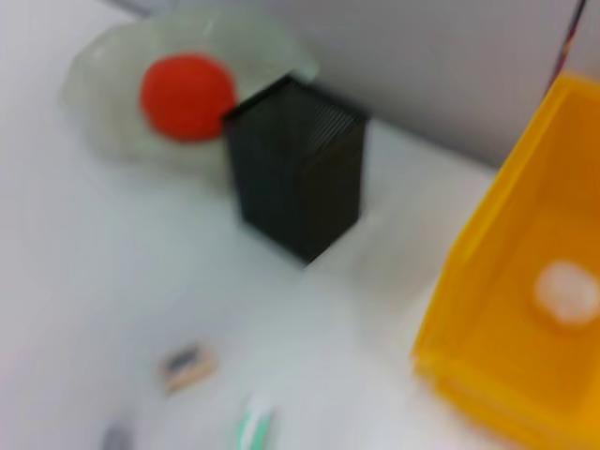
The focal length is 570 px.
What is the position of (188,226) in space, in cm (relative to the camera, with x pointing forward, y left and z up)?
(46.1, 9.5, 0.0)

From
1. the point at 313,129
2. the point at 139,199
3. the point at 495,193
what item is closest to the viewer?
the point at 495,193

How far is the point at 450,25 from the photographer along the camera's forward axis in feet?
1.471

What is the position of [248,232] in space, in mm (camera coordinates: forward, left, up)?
(453, 46, -5)

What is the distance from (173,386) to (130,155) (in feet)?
0.786

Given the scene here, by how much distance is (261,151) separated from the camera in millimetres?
361

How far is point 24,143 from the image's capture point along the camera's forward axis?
52.8cm

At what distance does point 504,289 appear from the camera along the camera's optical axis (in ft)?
1.367

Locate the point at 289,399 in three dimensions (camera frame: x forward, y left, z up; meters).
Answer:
(0.362, 0.011, -0.110)

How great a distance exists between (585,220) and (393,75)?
0.201m

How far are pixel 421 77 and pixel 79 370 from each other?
0.355 metres

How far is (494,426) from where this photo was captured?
1.109 ft

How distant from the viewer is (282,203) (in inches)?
15.01

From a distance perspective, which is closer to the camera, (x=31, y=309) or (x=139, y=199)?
(x=31, y=309)

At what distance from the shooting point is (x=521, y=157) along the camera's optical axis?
1.146 ft

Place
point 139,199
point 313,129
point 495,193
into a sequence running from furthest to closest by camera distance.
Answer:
point 139,199
point 313,129
point 495,193

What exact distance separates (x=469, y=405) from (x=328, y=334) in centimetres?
10.2

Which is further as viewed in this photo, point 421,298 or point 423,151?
point 423,151

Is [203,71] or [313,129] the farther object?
[203,71]

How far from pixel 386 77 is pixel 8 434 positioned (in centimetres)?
40.1

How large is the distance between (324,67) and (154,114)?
16.9cm

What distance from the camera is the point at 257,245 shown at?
0.445 m

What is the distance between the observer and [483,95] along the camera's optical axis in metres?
0.473
